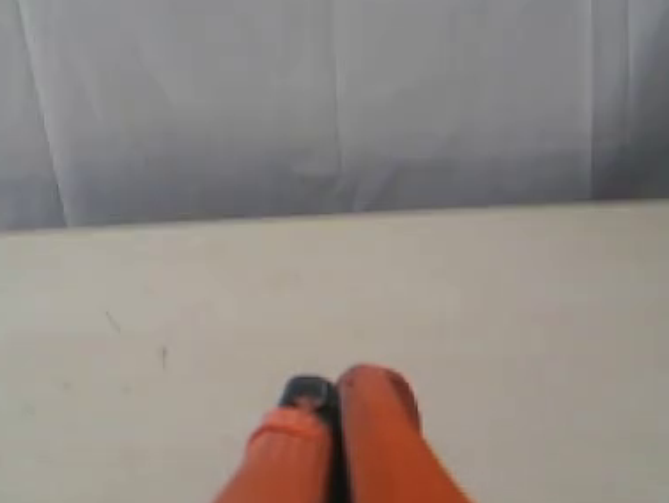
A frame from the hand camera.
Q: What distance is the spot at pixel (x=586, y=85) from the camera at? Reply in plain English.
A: The spot at pixel (x=586, y=85) appears at a camera distance of 72.3 centimetres.
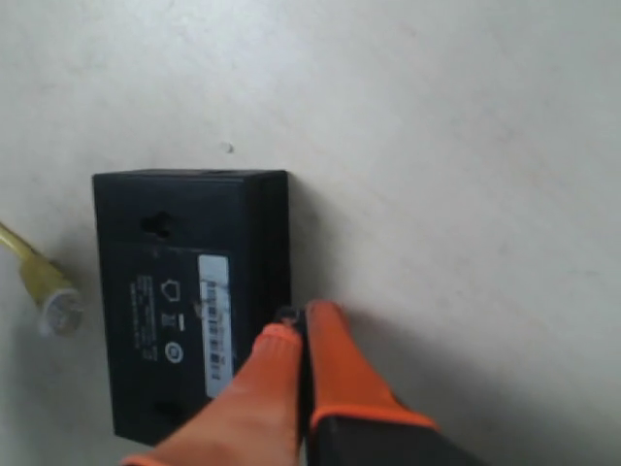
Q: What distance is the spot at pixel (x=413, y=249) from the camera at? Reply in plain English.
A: The spot at pixel (x=413, y=249) appears at a camera distance of 12.1 centimetres.
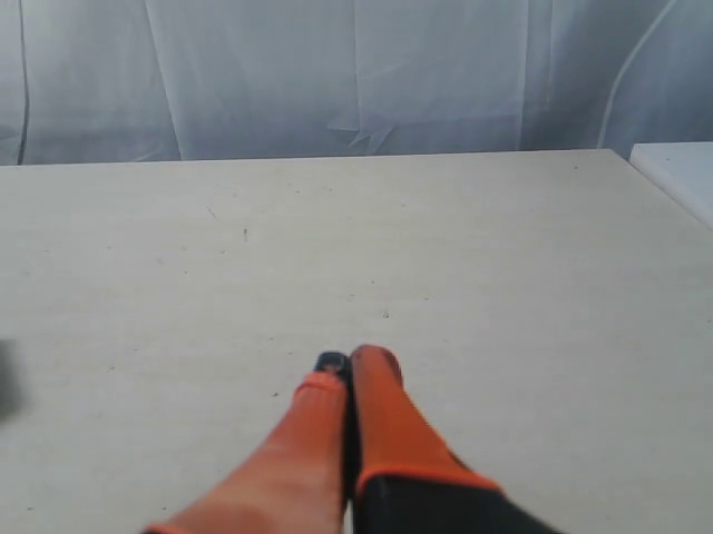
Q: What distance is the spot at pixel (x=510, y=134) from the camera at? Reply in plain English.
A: The spot at pixel (x=510, y=134) appears at a camera distance of 74.7 centimetres.
